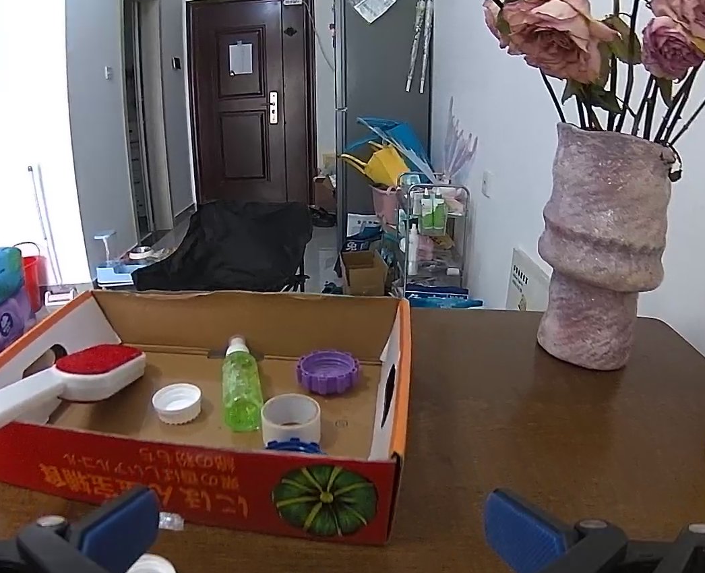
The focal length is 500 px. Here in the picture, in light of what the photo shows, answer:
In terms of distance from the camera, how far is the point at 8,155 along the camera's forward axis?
2.354 metres

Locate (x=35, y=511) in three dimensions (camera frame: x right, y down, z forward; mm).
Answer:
(-223, 149, 273)

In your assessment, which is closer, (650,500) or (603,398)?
(650,500)

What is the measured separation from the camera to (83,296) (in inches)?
18.32

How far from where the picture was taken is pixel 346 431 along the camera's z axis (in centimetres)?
37.6

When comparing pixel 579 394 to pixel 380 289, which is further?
pixel 380 289

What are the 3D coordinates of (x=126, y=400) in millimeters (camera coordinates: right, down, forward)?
(-202, 96, 407)

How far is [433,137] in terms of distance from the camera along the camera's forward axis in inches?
109.02

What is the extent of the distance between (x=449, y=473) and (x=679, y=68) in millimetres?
366

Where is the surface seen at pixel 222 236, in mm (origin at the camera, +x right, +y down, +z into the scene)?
(-468, -188, 1780)

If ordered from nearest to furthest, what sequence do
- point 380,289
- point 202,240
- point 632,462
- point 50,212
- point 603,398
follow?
point 632,462, point 603,398, point 202,240, point 380,289, point 50,212

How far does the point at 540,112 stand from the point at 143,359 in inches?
48.38

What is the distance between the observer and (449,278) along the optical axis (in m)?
2.091

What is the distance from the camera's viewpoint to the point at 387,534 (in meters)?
0.265

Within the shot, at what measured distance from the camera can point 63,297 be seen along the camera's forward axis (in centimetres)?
260.7

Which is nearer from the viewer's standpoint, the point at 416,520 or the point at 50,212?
the point at 416,520

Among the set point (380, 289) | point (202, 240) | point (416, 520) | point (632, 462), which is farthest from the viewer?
point (380, 289)

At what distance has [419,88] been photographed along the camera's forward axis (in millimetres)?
2831

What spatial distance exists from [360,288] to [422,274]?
1.143 feet

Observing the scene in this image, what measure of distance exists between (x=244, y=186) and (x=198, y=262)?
10.317 feet

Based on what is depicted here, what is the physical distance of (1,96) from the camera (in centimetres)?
222.0

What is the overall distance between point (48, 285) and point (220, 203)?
5.279 ft

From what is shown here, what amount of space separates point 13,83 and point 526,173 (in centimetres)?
265.9
